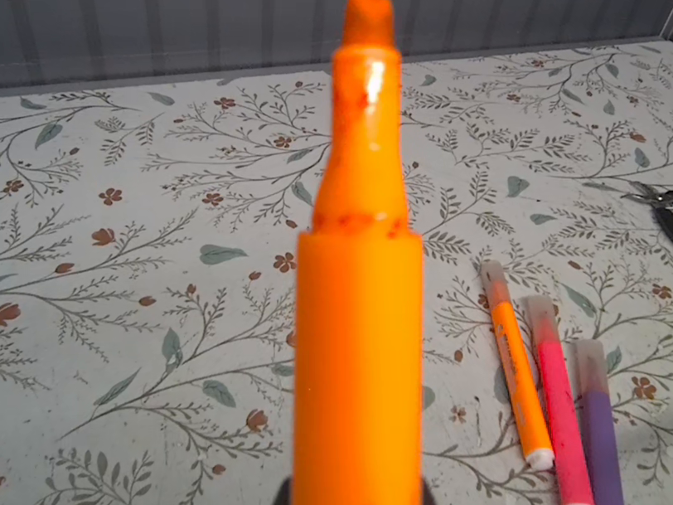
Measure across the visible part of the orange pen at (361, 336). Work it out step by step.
Actual span ≈ 1.3 cm
Endpoints: (297, 335), (421, 337)
Span in the image = √((421 − 297)² + (337 − 335)²) = 124 px
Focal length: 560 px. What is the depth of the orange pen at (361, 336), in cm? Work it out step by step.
Depth = focal length × actual span / span in the image = 560 × 1.3 / 124 = 5.9 cm
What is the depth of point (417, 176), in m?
0.478
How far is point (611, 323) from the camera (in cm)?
38.5
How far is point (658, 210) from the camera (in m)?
0.472
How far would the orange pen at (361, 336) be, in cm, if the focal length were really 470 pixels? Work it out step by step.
Depth = focal length × actual span / span in the image = 470 × 1.3 / 124 = 4.9 cm
